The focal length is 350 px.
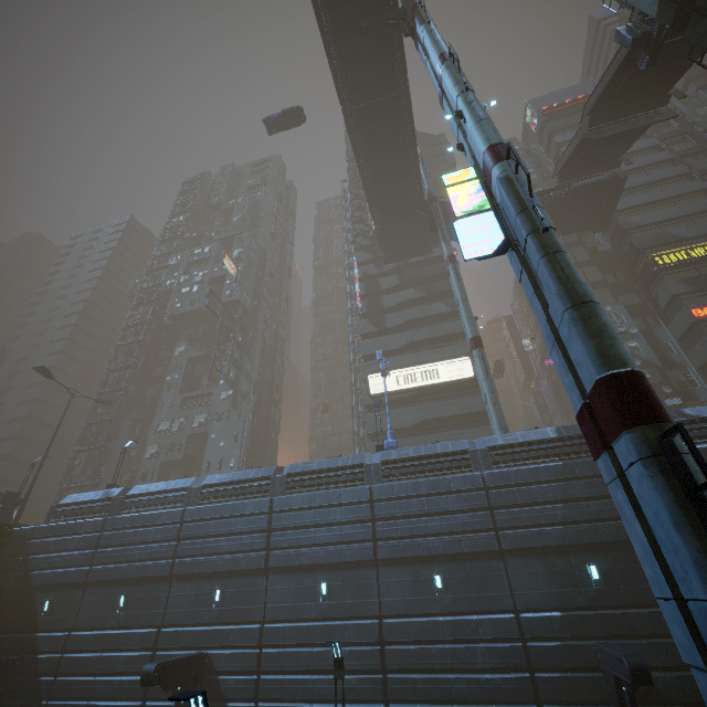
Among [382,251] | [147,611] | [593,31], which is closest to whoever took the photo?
[147,611]

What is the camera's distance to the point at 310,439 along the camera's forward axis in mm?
65875

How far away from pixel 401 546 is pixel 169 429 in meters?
37.1

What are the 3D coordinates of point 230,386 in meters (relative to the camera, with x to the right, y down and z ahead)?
(-15.81, 4.18, 45.38)

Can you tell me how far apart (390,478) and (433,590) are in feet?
18.1

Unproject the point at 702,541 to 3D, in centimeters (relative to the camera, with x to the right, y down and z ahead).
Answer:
(516, 279, 524)

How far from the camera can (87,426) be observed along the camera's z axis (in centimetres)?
4512

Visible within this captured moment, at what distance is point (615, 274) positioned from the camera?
36.7 meters

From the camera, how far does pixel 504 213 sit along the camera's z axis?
1115cm

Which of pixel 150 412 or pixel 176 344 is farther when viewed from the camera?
pixel 176 344

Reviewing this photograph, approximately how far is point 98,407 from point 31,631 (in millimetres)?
34851

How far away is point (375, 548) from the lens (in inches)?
714

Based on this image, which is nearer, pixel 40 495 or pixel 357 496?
pixel 357 496

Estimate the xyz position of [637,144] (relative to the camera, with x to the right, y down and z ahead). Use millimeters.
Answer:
(33545, -24687, 41688)

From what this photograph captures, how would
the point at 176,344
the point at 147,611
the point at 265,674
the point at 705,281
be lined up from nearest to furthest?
the point at 265,674 → the point at 147,611 → the point at 705,281 → the point at 176,344

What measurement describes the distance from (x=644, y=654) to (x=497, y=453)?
351 inches

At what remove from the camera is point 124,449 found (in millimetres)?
30000

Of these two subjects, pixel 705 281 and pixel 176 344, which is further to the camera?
pixel 176 344

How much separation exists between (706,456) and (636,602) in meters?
7.31

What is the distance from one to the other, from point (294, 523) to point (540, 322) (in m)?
16.6

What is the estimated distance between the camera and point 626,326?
31.9 meters

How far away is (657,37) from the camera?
1875cm

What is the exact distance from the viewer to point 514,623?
587 inches
